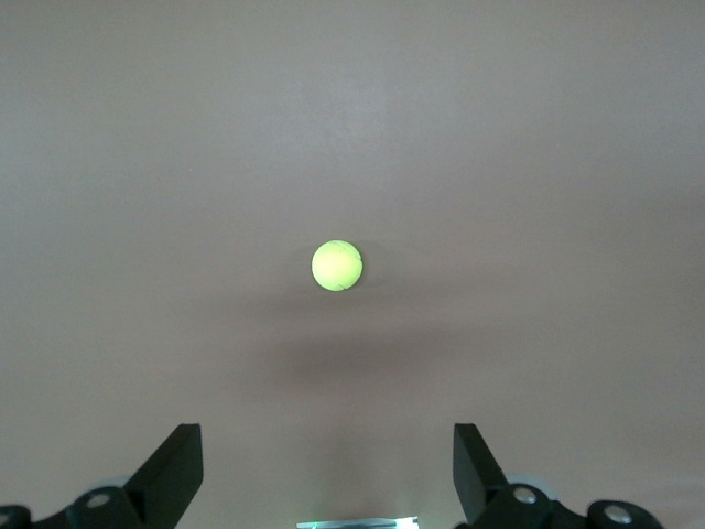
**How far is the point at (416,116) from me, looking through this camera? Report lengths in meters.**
0.555 m, roughly.

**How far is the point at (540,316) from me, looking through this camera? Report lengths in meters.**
0.604 m, roughly.

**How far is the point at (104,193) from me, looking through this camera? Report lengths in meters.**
0.577 m, roughly.

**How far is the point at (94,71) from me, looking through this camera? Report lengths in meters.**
0.547 m, roughly.

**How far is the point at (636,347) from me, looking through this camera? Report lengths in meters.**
0.612 m, roughly.

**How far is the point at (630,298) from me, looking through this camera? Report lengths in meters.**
0.598 m, roughly.

